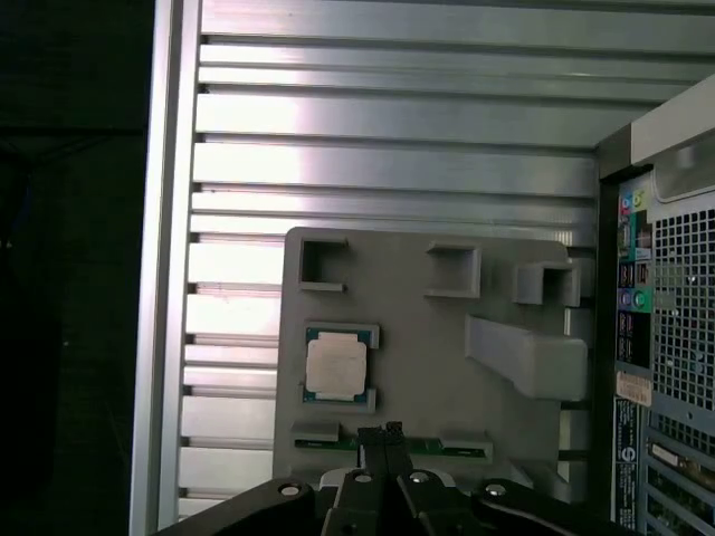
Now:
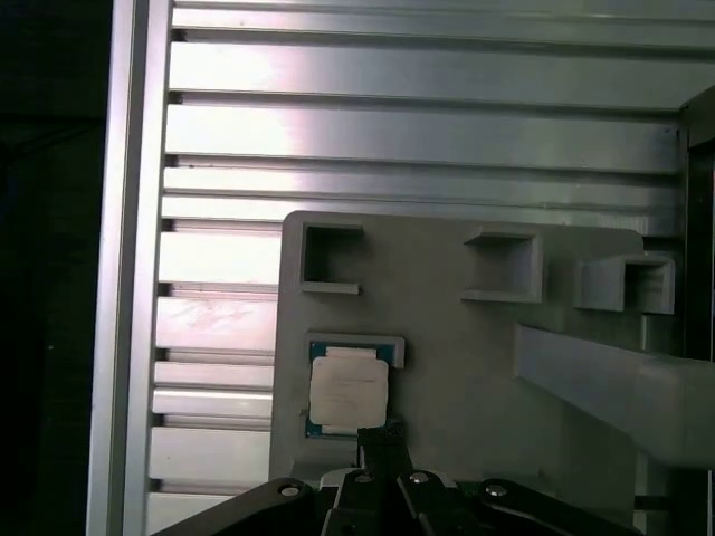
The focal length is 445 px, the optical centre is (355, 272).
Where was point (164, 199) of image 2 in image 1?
[192, 217]
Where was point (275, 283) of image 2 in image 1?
[279, 283]
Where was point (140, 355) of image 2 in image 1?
[173, 340]
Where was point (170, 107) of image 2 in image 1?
[196, 145]
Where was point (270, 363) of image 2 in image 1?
[275, 346]
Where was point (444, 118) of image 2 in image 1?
[411, 154]
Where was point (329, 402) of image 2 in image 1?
[320, 374]
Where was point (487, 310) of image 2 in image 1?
[444, 305]
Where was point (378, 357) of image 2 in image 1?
[358, 340]
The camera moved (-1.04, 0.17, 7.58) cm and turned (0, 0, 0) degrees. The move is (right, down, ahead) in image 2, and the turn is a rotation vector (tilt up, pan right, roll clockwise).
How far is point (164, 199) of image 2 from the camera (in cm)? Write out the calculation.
In image 1: (192, 217)
Lens distortion: small
With the camera's turn undone = (192, 217) rotated by (0, 0, 0) degrees = (192, 217)
Parallax in x = 192 − 164 = 28 px
Pixels from centre = 192 − 355 = -163 px
Depth = (focal length × move right − pixels from centre × move ahead) / parallax = (445 × (-1.04) − (-163) × 7.58) / 28 = (-462.8 − (-1235.54)) / 28 = 772.74 / 28 = 27.6 cm
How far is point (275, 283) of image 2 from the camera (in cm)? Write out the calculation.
In image 1: (279, 283)
Lens distortion: small
With the camera's turn undone = (279, 283) rotated by (0, 0, 0) degrees = (279, 283)
Parallax in x = 279 − 275 = 4 px, too small to triangulate
Depth by eye ≈ 27.2 cm
